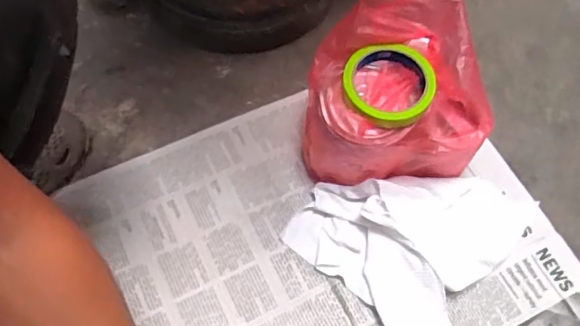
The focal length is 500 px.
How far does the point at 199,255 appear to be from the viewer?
23.18 inches

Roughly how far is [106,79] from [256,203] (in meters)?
0.283

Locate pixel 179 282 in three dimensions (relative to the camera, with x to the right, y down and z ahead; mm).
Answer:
(-126, 137, 574)

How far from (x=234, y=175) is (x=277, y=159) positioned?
0.059m

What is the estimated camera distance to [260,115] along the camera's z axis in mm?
686

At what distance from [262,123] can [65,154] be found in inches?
9.65

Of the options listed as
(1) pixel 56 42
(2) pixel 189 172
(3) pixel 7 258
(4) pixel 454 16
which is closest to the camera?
(3) pixel 7 258

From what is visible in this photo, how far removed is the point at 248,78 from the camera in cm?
70.8

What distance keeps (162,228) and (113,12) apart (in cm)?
34.4

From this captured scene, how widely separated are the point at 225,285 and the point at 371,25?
331 millimetres

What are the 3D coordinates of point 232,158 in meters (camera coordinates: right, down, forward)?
(-0.074, -0.006, 0.649)

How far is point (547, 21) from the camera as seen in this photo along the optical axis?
2.487 feet

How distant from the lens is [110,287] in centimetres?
33.0

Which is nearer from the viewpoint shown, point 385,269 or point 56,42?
point 56,42

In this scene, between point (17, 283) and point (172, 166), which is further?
point (172, 166)

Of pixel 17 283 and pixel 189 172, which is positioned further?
pixel 189 172

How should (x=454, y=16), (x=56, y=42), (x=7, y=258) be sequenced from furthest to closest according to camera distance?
1. (x=454, y=16)
2. (x=56, y=42)
3. (x=7, y=258)

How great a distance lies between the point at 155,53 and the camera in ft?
2.396

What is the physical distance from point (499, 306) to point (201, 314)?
0.342m

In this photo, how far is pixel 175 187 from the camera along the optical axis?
630 mm

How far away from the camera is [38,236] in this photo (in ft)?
0.971

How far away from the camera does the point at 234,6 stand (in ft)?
2.219

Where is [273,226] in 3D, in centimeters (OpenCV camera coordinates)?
(-2.0, 7.6, 59.8)
